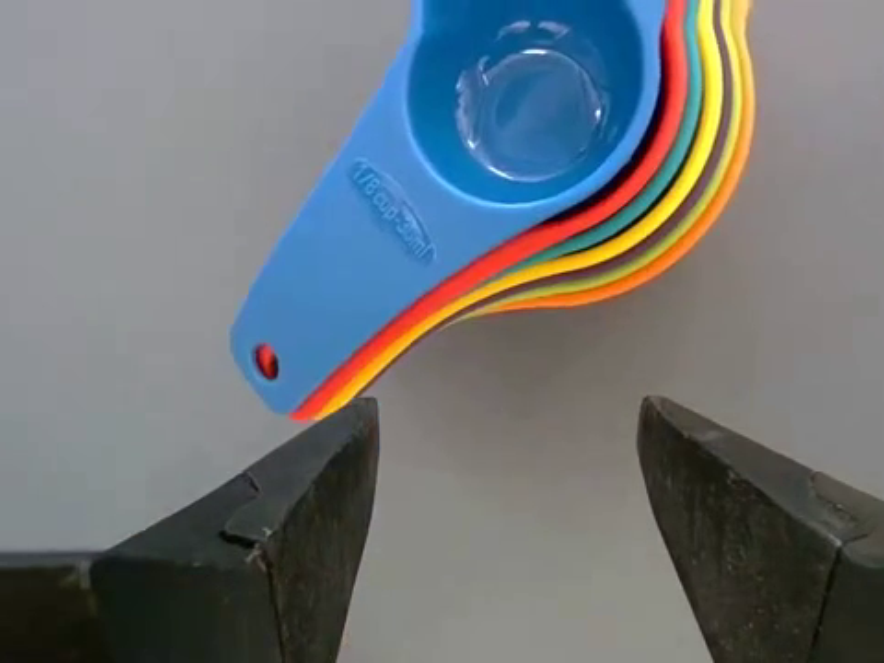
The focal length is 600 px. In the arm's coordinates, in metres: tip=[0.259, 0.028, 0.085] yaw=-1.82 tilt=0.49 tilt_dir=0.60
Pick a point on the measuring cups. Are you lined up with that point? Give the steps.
Measuring cups: pixel (525, 131)
Spot straight below the gripper: (605, 378)
Offset right in the picture ~ -0.009 m
Offset up in the picture ~ 0.065 m
Picture right, in the arm's axes = (cos(yaw), sin(yaw)) = (cos(-1.82), sin(-1.82)) = (-0.247, -0.969)
Picture up, in the arm's axes = (-sin(yaw), cos(yaw)) = (0.969, -0.247)
Move = offset right * picture right + offset up * picture up = -0.009 * (-0.247, -0.969) + 0.065 * (0.969, -0.247) = (0.065, -0.007) m
Goal = tip + move = (0.259, 0.028) + (0.065, -0.007) = (0.324, 0.021) m
Distance to move = sqrt(0.065**2 + (-0.007)**2) = 0.065 m
Lined up (within 0.02 m)? 0.065 >= 0.02, so no
